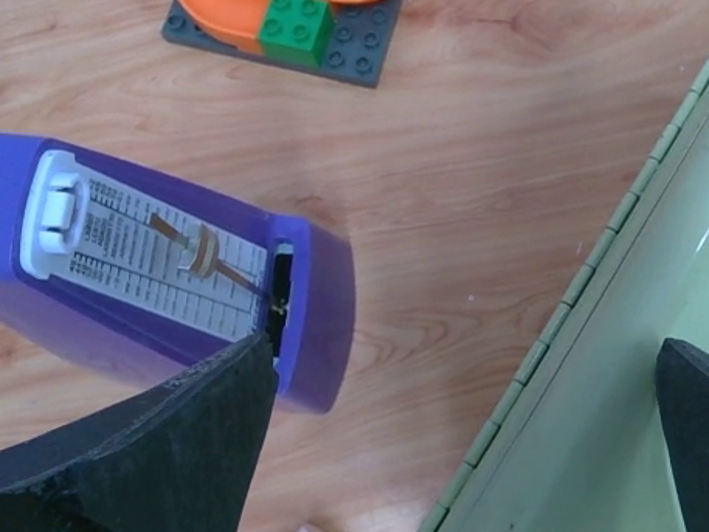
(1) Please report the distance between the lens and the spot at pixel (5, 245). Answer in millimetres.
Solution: About 179 mm
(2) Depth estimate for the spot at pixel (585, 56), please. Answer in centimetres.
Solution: About 37.4 cm
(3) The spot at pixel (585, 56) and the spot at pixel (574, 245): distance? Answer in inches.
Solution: About 4.5 in
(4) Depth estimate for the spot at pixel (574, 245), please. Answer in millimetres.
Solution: About 351 mm
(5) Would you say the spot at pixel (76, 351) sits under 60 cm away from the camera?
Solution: Yes
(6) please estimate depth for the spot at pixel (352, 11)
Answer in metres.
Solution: About 0.393 m
